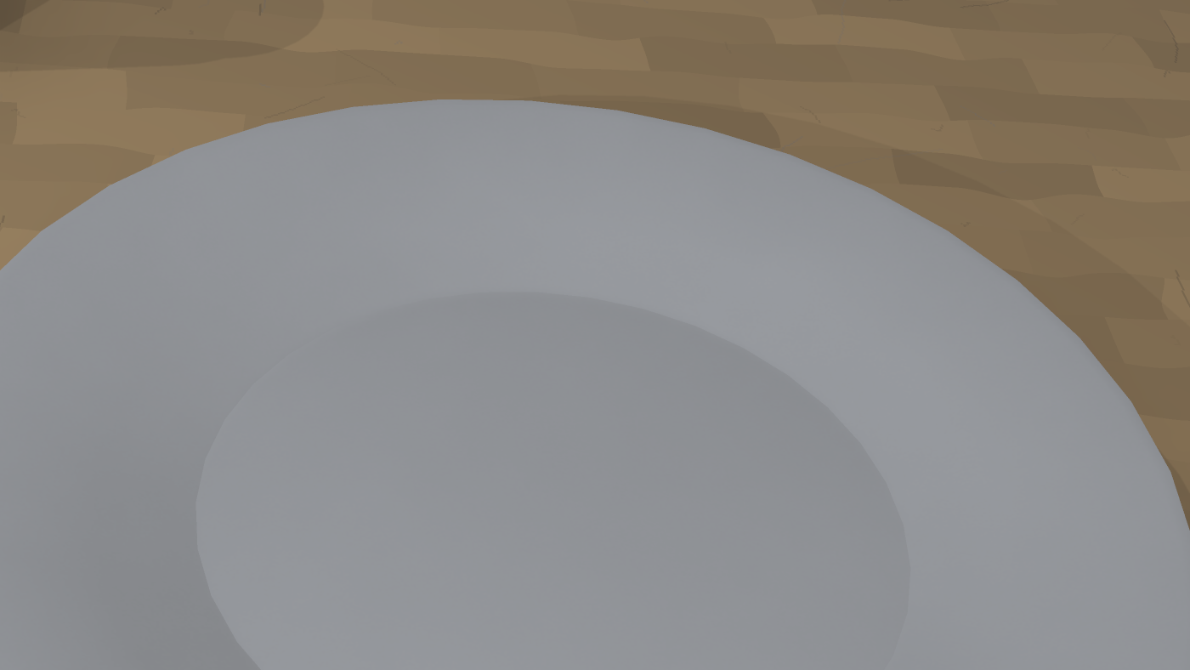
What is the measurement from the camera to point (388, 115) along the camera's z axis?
1.612 feet

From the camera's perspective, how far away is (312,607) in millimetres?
389

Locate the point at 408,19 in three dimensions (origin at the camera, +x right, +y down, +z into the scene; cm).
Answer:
(-5.2, -8.9, 56.9)

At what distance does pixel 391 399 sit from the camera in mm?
438

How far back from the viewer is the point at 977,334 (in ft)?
1.516

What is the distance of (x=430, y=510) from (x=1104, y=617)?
136mm

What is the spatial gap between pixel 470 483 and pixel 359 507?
2.4 centimetres

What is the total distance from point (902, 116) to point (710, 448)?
16.2cm

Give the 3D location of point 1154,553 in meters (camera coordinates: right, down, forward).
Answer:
(0.113, 0.044, 0.408)

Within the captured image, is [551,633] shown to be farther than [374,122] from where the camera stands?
No

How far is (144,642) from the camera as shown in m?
0.370

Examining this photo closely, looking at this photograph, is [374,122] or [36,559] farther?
[374,122]

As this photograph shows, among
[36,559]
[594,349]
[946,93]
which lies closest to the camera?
[36,559]

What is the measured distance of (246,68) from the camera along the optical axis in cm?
53.9

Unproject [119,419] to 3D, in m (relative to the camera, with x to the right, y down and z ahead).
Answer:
(-0.097, 0.017, 0.414)

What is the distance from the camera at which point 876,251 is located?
48.1cm

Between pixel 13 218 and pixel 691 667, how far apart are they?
20.0 cm

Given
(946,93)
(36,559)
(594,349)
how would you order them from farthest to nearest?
(946,93) → (594,349) → (36,559)

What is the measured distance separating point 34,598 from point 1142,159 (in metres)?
0.334

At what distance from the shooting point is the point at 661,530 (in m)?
0.418

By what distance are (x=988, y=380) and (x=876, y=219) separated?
0.054 m

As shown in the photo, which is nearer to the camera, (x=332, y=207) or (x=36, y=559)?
(x=36, y=559)

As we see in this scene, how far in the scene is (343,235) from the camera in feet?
1.541
